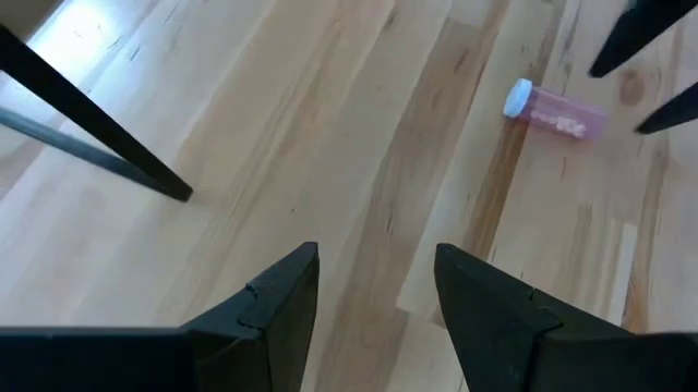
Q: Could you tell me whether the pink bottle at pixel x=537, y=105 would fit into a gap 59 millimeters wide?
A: yep
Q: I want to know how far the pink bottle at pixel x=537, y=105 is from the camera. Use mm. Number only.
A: 259
